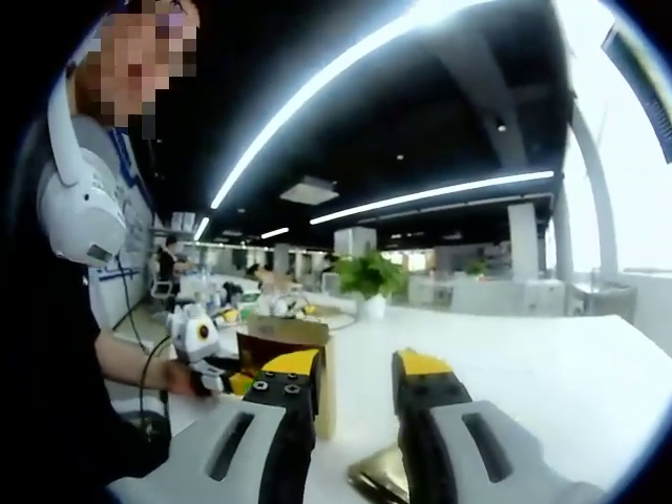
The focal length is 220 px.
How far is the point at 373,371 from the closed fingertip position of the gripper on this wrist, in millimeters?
401

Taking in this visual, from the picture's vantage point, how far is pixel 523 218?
4568mm

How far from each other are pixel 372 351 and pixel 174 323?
509mm

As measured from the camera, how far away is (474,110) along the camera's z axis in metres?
2.029

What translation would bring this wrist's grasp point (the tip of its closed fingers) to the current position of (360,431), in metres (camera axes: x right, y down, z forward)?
(-0.001, 0.200, 0.115)

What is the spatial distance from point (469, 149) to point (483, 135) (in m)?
0.396

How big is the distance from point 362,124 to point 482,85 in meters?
1.628

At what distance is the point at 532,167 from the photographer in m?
2.878

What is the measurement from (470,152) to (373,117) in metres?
1.690

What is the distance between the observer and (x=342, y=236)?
6249 mm

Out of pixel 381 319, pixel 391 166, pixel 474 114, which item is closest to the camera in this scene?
pixel 381 319

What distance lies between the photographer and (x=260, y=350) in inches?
9.36

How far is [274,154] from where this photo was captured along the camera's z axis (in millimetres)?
3230

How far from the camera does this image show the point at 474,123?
2.253 metres

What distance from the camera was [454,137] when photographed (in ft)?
8.646

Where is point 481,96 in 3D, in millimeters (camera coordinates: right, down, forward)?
(1455, -1776, 1743)

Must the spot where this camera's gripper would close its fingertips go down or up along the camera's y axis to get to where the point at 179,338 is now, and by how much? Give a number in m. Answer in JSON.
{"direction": "down", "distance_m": 0.079}

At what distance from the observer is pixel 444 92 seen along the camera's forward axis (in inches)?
73.48

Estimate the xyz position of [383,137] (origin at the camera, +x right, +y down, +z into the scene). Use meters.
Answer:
(0.432, -1.632, 2.835)

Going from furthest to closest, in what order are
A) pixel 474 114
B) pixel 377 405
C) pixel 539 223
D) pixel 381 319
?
pixel 539 223 > pixel 474 114 > pixel 381 319 > pixel 377 405

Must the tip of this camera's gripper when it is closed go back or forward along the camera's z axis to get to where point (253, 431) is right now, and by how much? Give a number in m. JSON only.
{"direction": "back", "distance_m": 0.083}

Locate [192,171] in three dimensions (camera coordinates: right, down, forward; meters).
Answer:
(-3.118, -1.569, 3.287)

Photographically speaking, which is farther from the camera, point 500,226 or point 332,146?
point 500,226

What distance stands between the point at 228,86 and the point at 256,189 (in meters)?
2.814

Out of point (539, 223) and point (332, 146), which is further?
point (539, 223)

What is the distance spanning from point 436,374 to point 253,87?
2806 mm

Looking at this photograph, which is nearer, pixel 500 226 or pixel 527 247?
pixel 527 247
